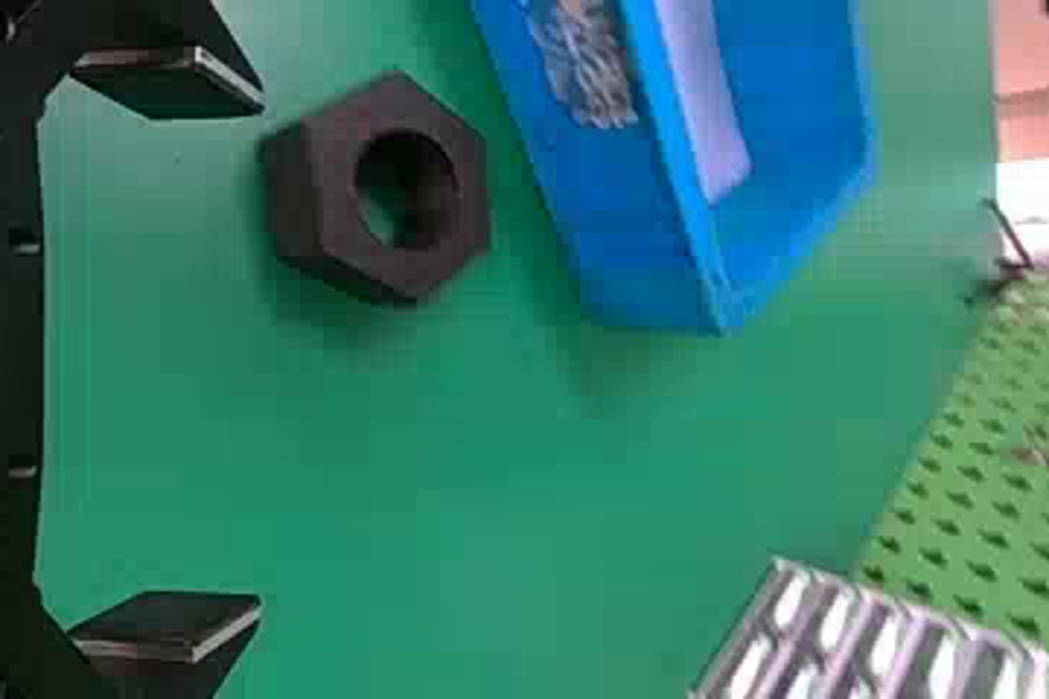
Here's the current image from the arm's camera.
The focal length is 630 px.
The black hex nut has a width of 9.8 cm.
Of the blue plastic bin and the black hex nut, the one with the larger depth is the blue plastic bin.
